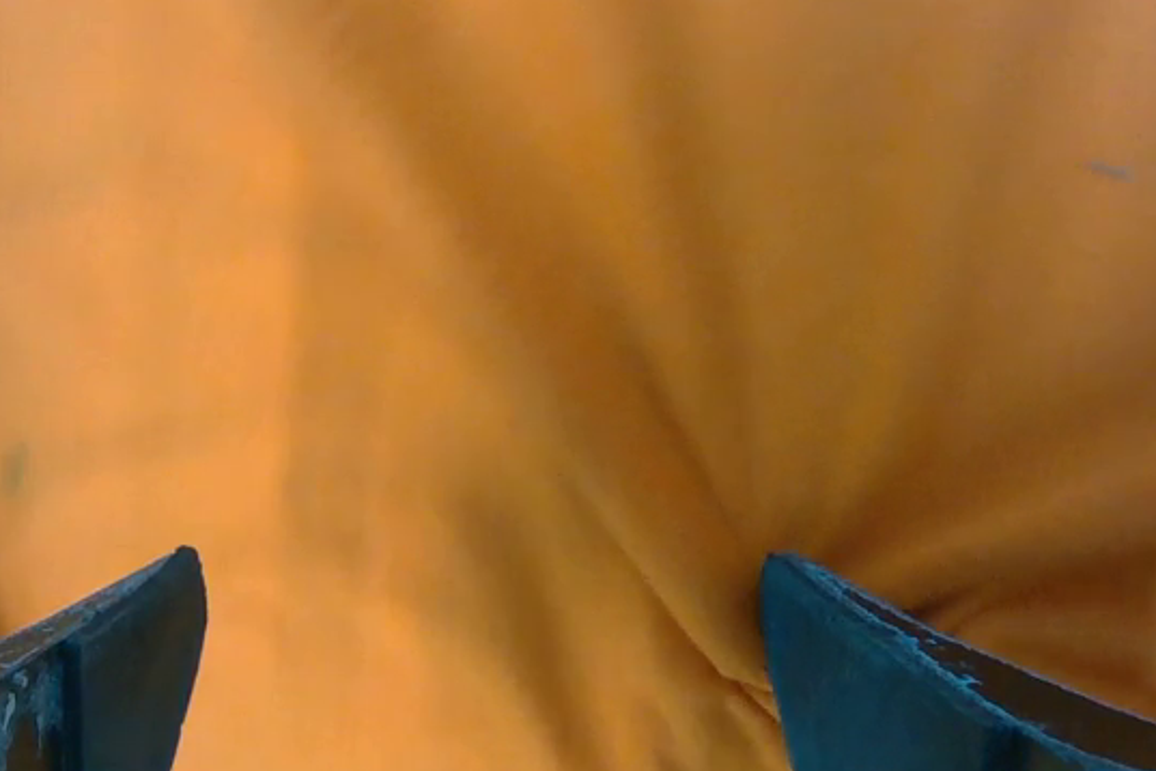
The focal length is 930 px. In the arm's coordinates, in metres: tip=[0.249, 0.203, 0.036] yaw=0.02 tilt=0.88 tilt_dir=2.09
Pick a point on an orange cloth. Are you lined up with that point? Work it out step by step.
Orange cloth: pixel (496, 270)
Going straight down, the gripper lands at: (552, 545)
Gap right in the picture ≈ -0.012 m
Gap up in the picture ≈ 0.050 m
Picture right, in the arm's axes = (cos(yaw), sin(yaw)) = (cos(0.02), sin(0.02)) = (1.000, 0.020)
Picture up, in the arm's axes = (-sin(yaw), cos(yaw)) = (-0.020, 1.000)
Move = gap right · picture right + gap up · picture up = -0.012 · (1.000, 0.020) + 0.050 · (-0.020, 1.000) = (-0.013, 0.050) m
Goal = tip + move = (0.249, 0.203) + (-0.013, 0.050) = (0.236, 0.253) m
Distance to move = √((-0.013)² + 0.050²) = 0.052 m
Lined up (within 0.02 m)? 0.052 ≥ 0.02, so no
